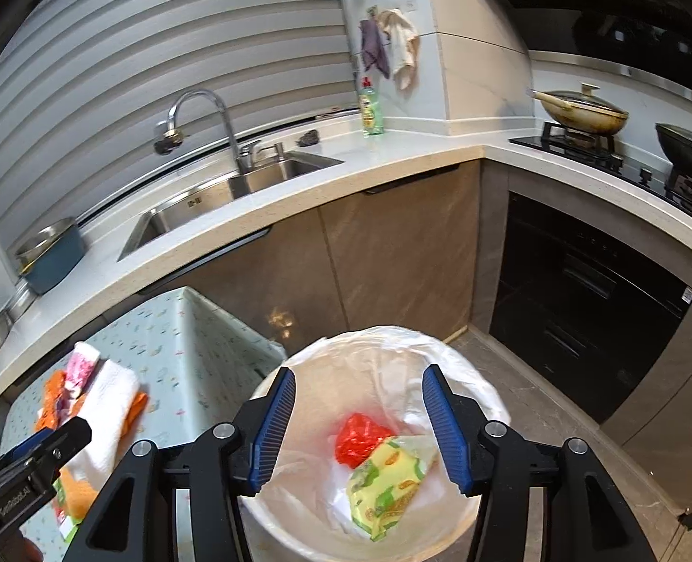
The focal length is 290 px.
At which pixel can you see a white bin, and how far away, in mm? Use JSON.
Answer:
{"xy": [457, 356], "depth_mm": 270}

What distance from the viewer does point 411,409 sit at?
0.36 metres

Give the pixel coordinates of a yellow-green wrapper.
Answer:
(387,489)

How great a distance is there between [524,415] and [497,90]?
116.9cm

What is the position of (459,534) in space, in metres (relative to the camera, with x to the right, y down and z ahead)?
(0.082, 0.184, 0.141)

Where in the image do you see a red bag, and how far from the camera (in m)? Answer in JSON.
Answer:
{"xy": [359, 437], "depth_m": 0.371}

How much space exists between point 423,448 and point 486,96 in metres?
1.05

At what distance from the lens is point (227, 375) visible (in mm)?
412

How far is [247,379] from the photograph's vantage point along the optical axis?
510mm

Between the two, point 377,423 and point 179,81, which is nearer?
point 377,423

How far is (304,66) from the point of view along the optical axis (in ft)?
2.99

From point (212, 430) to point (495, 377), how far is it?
44.09 inches

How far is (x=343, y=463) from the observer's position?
361mm

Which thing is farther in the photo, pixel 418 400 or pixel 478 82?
pixel 478 82

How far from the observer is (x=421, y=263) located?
2.655 ft

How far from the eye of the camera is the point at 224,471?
0.06m

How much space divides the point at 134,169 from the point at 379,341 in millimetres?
1047

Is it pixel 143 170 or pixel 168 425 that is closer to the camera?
pixel 168 425

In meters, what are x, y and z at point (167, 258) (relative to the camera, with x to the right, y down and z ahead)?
(-0.322, -0.045, 0.459)

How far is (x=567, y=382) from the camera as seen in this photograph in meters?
0.73
